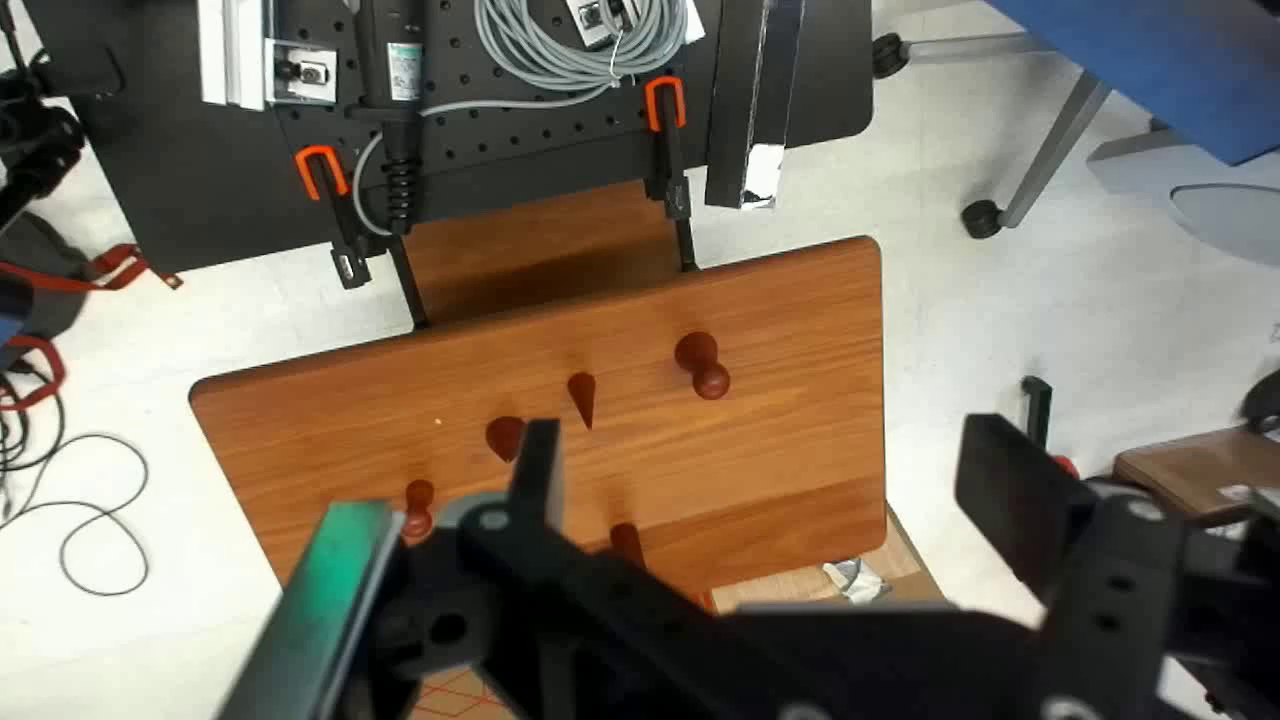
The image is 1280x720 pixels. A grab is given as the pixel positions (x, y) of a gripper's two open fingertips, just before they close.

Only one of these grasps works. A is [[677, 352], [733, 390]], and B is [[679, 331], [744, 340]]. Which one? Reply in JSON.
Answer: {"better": "A", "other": "misses"}

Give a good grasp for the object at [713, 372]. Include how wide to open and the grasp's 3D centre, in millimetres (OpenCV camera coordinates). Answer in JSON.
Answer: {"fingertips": [[677, 380], [730, 354]], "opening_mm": 50, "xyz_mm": [53, 4, 623]}

